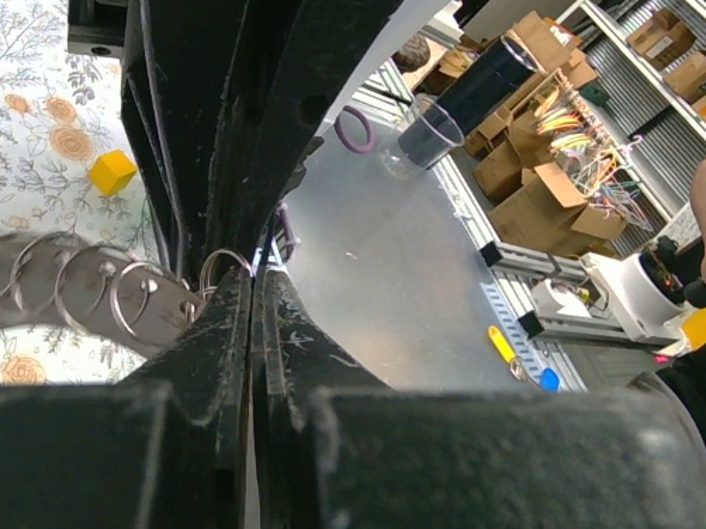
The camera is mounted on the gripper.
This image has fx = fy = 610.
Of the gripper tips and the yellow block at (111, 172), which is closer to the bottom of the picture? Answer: the gripper tips
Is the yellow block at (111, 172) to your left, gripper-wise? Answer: yep
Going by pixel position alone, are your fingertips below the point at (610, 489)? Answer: nope
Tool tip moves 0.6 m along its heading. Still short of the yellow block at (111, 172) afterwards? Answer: nope
